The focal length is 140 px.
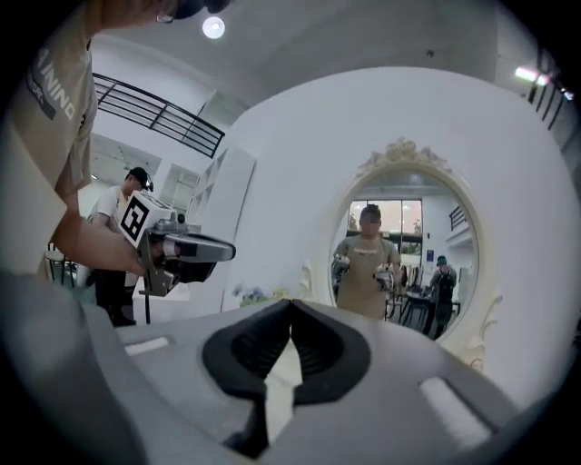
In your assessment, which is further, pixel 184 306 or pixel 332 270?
pixel 184 306

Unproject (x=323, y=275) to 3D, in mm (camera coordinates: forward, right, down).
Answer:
(441, 111, 148)

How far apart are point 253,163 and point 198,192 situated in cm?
85.1

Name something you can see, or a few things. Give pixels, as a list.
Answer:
- mirror (399, 254)

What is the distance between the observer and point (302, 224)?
0.583m

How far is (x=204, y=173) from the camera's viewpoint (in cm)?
150.7

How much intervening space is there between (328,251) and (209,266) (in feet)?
1.210

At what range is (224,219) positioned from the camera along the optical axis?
103.5 cm

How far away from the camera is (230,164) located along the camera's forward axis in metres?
1.051

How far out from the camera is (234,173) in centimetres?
108.4

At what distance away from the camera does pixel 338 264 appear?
0.463 meters

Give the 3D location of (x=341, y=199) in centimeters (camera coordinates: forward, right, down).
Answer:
(46.0, 18.1, -11.6)

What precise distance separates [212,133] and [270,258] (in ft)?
13.170

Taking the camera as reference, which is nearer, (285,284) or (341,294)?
(341,294)

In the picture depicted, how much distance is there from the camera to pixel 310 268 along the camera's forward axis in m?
0.459

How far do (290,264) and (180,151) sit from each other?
3609 mm

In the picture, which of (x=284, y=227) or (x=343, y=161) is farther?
(x=284, y=227)

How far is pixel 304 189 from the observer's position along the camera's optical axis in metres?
0.630
